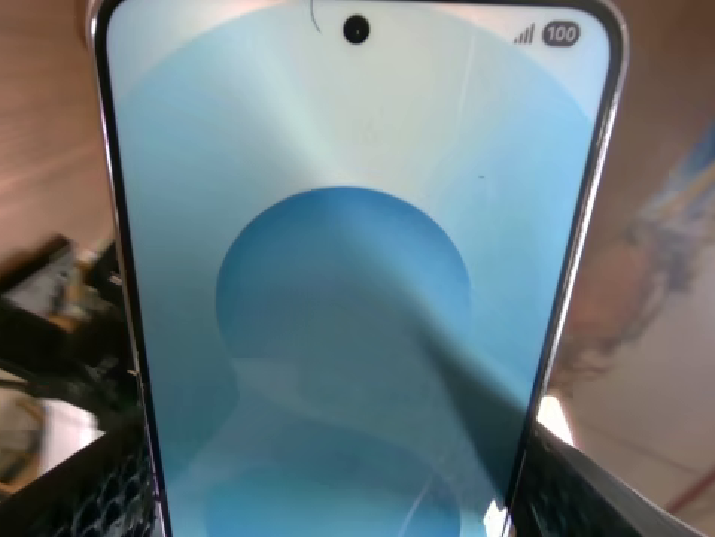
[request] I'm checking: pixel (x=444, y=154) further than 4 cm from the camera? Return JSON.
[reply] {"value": true}
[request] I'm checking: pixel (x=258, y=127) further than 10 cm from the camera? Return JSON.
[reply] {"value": false}
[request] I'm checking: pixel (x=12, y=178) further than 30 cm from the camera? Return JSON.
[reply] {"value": true}
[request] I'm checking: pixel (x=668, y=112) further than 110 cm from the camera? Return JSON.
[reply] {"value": false}
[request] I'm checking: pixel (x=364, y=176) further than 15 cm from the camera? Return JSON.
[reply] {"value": false}
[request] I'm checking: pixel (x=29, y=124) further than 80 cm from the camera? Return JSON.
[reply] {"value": false}
